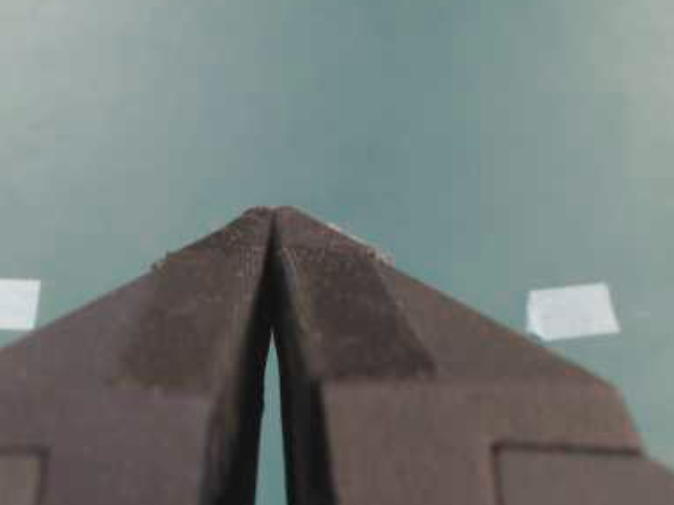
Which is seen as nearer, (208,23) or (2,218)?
(2,218)

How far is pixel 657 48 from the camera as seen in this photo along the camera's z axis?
417mm

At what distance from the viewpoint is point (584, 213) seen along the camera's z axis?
1.183 ft

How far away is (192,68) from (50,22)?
0.181 feet

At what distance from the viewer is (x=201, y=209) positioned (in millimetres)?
343

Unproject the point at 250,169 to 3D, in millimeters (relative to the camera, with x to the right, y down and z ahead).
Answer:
(-27, -26, 356)

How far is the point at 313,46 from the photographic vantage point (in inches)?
15.60

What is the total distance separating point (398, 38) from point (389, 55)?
1.1cm

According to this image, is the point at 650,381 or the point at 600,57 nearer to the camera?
the point at 650,381

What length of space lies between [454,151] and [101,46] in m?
0.13

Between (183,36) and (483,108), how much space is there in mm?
107

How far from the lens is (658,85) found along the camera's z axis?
404mm

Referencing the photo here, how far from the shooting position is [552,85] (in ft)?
1.30

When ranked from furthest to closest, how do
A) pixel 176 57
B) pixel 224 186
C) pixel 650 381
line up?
pixel 176 57 > pixel 224 186 > pixel 650 381

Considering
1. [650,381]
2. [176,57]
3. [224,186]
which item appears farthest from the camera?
[176,57]

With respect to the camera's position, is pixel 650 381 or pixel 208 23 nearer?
pixel 650 381

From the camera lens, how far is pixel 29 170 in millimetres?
345

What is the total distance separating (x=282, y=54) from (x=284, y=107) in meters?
0.03

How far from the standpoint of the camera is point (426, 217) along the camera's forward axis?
1.156 ft

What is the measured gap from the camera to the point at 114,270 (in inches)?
12.79

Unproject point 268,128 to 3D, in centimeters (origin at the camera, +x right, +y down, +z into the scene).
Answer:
(-2.2, -4.1, 36.9)

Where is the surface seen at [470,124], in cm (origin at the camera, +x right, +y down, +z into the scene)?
(4.4, -4.3, 38.0)
